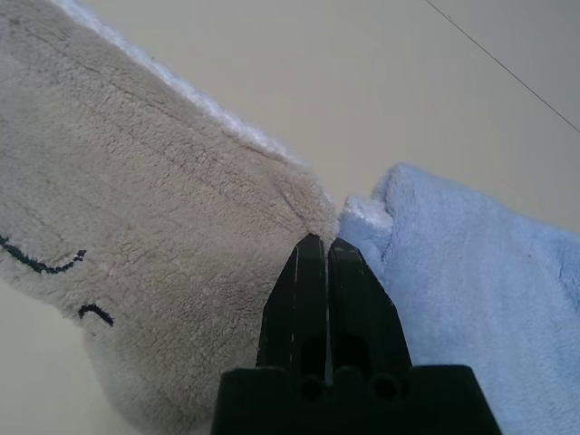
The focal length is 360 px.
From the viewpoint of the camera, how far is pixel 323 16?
0.861ft

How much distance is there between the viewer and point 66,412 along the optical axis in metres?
0.118

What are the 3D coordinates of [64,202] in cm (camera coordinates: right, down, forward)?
(-8.8, -0.7, 14.0)

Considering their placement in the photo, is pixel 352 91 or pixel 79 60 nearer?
pixel 79 60

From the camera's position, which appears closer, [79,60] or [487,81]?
[79,60]

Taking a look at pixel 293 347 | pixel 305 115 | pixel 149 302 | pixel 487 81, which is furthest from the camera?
pixel 487 81

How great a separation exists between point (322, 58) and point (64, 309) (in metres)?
0.209

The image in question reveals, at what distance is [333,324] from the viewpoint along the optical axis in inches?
3.50

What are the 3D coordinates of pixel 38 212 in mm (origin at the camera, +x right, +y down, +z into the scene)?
(-96, -3, 137)

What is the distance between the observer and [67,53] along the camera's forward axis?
159 millimetres

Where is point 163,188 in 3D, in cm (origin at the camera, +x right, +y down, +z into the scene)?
(-5.1, -1.3, 14.8)

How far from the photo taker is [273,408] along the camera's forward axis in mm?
59

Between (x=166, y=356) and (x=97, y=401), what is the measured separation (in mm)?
25

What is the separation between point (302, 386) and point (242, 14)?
23.4cm

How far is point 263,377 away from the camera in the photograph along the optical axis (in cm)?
6.5

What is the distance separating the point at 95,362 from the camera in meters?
0.125

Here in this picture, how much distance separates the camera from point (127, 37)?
187mm

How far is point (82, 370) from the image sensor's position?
12.2 cm

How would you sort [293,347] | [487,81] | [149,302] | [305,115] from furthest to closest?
1. [487,81]
2. [305,115]
3. [149,302]
4. [293,347]

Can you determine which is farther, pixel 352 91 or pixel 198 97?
pixel 352 91

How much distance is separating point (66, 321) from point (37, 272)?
0.071 ft

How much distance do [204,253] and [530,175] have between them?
264 mm

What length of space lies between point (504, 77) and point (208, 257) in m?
0.334
